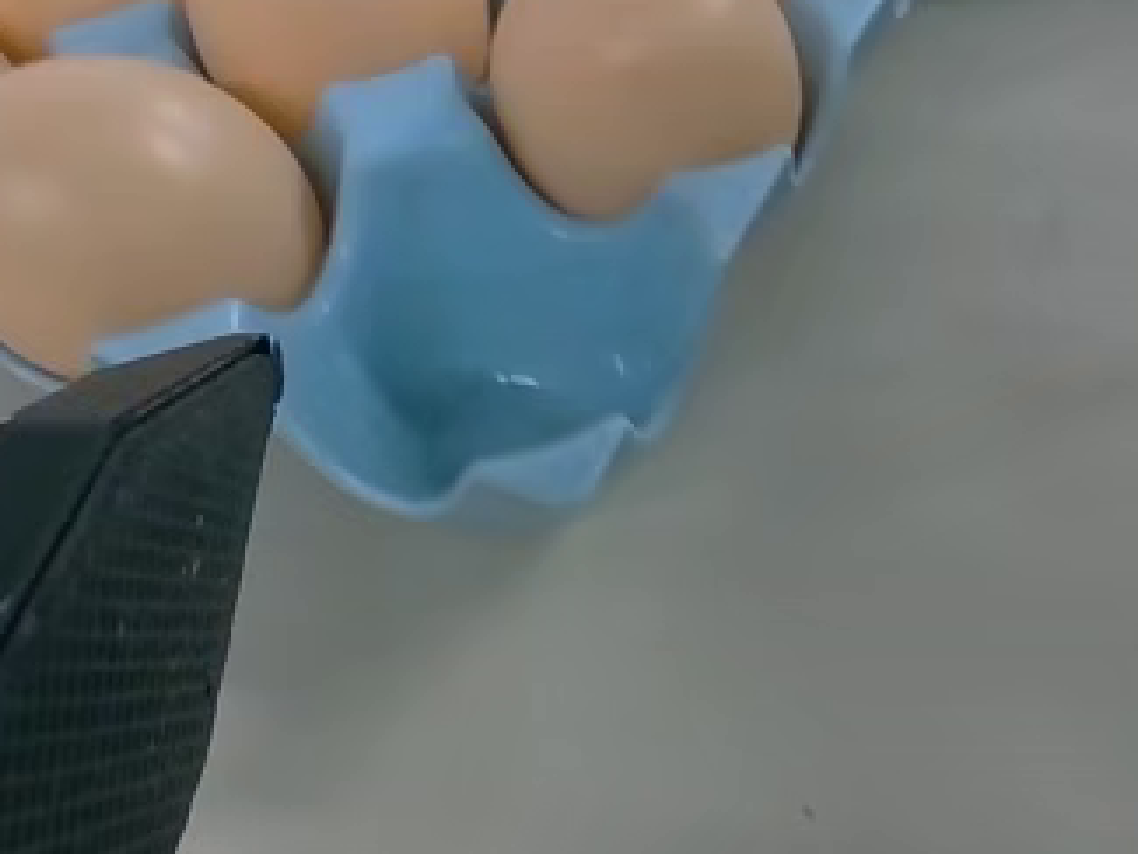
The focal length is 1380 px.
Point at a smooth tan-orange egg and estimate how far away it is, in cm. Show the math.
Pixel: (110, 194)
Endpoints: (72, 58), (157, 325)
Size in pixels = sqrt((157 - 72)^2 + (325 - 58)^2) = 280 px
Real size ≈ 3.1 cm
Distance = focal length * real size / size in pixels = 1380 * 3.1 / 280 = 15.3 cm
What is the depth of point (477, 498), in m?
0.126
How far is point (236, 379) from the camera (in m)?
0.096
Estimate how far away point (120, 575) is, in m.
0.072
